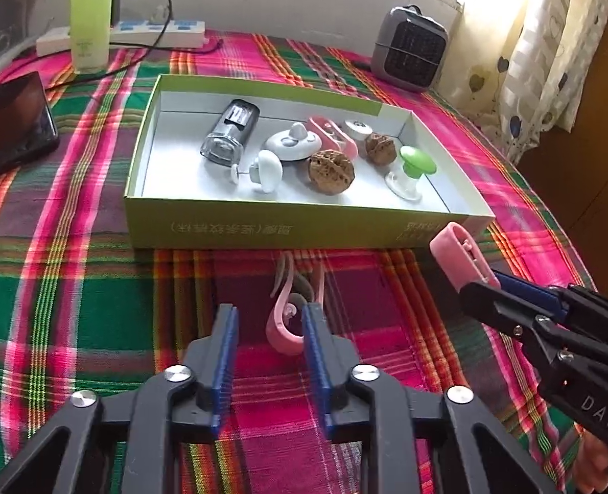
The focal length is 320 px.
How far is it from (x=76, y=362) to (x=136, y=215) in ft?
0.237

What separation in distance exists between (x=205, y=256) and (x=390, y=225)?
0.103 meters

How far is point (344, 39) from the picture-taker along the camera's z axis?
578 mm

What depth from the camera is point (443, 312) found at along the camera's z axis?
0.181 meters

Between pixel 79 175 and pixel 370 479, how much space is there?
21.2cm

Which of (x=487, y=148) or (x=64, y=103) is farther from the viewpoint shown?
(x=487, y=148)

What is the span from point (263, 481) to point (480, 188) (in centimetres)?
32.9

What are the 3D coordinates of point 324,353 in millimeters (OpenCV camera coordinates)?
(6, 31, 89)

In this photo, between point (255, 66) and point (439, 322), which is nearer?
point (439, 322)

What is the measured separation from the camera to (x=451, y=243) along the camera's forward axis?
15.3 cm

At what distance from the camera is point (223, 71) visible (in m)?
0.298

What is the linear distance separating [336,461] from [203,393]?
7.9 cm

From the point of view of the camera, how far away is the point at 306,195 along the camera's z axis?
207 mm

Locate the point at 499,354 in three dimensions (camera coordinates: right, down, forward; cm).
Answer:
(13.2, 7.2, 17.3)

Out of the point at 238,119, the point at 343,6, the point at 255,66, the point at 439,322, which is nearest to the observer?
the point at 439,322

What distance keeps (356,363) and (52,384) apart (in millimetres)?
122

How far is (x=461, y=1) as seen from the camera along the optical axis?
541 mm

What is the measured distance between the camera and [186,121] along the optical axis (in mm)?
223

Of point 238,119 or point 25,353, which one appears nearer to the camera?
point 25,353

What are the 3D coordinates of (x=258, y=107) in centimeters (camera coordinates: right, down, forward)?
(-3.7, -11.8, 24.5)

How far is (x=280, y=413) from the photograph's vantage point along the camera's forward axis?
0.393 ft

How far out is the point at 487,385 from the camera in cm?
15.5

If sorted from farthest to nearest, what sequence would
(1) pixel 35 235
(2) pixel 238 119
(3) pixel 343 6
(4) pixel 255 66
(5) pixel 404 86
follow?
(3) pixel 343 6
(5) pixel 404 86
(4) pixel 255 66
(2) pixel 238 119
(1) pixel 35 235
